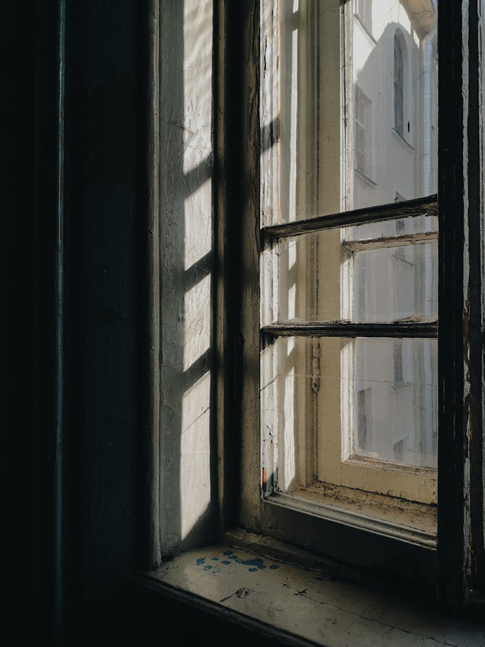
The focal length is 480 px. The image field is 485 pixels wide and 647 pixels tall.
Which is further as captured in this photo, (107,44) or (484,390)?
(107,44)

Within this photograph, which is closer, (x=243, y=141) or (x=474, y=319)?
(x=474, y=319)

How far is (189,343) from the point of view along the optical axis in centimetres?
103

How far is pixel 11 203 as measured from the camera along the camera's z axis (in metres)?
0.95

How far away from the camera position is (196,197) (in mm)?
1043

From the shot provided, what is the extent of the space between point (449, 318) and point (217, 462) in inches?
23.1

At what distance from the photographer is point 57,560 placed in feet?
2.97

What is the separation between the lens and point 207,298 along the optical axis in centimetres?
106

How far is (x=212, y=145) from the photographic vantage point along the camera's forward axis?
1.07 meters

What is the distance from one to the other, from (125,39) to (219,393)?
29.5 inches

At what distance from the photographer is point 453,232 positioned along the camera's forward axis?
74cm

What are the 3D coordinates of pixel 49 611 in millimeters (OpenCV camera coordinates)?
(-361, 539, 904)

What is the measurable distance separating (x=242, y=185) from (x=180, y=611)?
857 mm

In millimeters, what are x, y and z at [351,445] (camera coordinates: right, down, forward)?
(234, 261, 1036)

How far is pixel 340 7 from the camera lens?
3.38 feet

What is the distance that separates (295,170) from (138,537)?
0.84m

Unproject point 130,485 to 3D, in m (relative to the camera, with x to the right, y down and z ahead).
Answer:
(-0.22, 0.32, 0.95)

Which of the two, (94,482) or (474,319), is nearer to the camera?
(474,319)

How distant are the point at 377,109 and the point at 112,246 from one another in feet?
2.01

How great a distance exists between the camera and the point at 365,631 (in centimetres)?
74

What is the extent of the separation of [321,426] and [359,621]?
391mm
